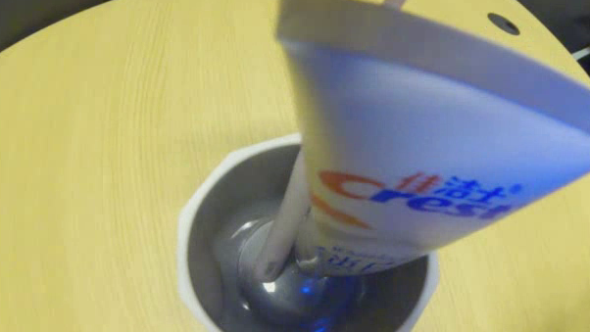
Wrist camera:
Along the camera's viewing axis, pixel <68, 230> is 8 inches out.
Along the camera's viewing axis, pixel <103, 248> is 8 inches out.
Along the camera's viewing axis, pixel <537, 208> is 9 inches out.
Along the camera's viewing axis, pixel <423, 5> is 14 inches out.
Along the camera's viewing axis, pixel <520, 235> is 9 inches out.
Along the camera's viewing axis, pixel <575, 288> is 8 inches out.
